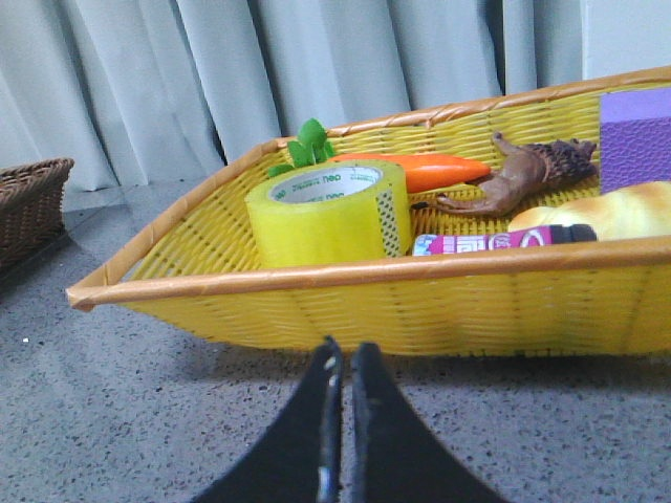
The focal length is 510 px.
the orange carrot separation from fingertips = 11in
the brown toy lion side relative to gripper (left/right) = Right
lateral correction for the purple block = Right
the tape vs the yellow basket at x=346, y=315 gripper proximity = The yellow basket
